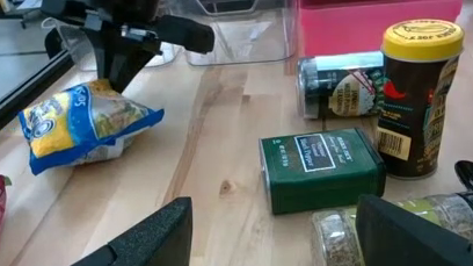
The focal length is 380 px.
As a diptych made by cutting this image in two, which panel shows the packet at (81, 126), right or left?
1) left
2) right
1
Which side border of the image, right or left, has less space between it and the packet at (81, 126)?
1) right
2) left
2
